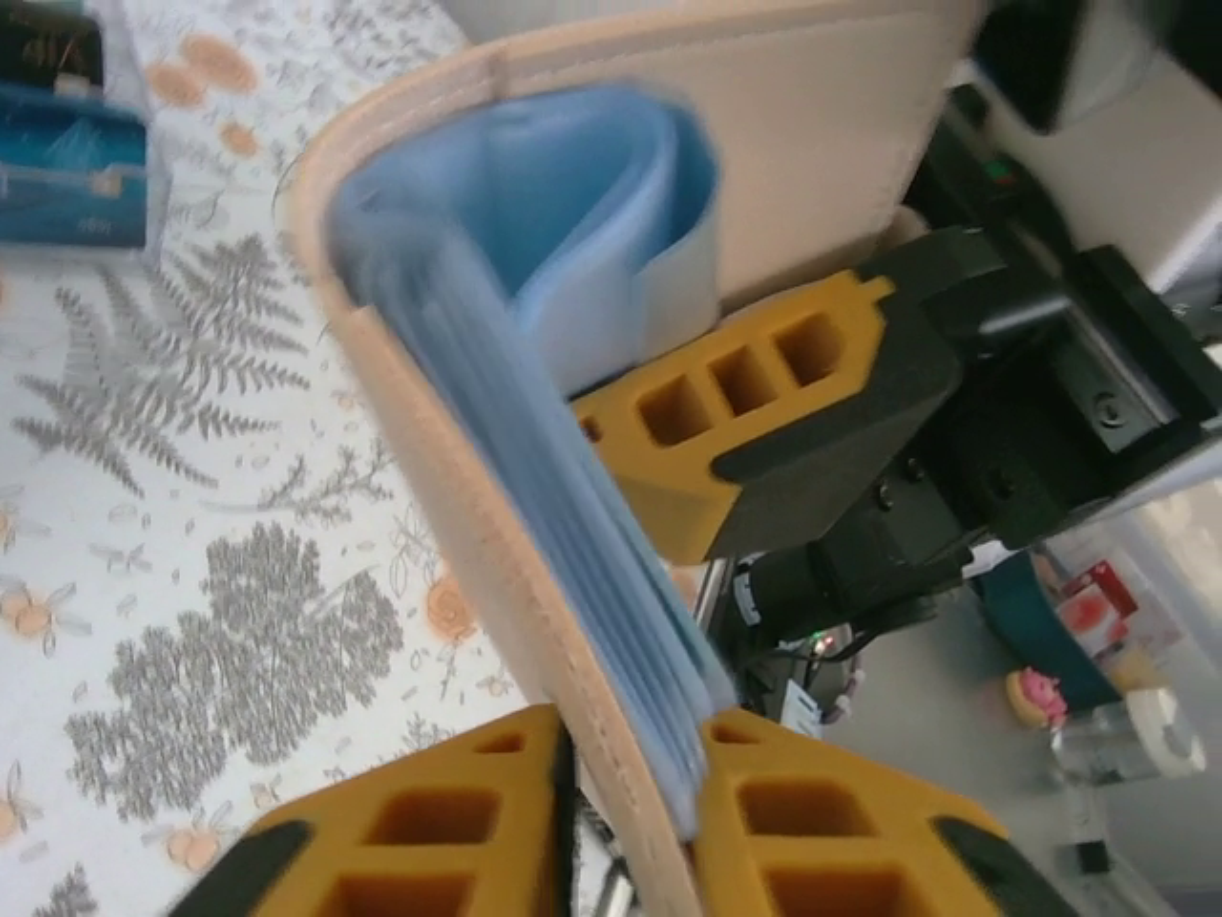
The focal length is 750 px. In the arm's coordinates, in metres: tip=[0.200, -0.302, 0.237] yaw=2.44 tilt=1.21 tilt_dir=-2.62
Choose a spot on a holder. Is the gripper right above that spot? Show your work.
Holder: at (476, 516)
Spot straight below the gripper: (140, 900)
Gap right in the picture ~ -0.035 m (as if seen from straight overhead; perspective puts the point's pixel right of the landing spot)
Gap up in the picture ~ 0.009 m
Picture right, in the arm's axes = (cos(yaw), sin(yaw)) = (cos(2.44), sin(2.44)) = (-0.764, 0.645)
Picture up, in the arm's axes = (-sin(yaw), cos(yaw)) = (-0.645, -0.764)
Move = gap right * picture right + gap up * picture up = -0.035 * (-0.764, 0.645) + 0.009 * (-0.645, -0.764) = (0.021, -0.029) m
New position = tip + move = (0.200, -0.302) + (0.021, -0.029) = (0.221, -0.331) m
Length of the move = sqrt(0.021**2 + (-0.029)**2) = 0.036 m
Lined up (within 0.02 m)? 0.036 >= 0.02, so no
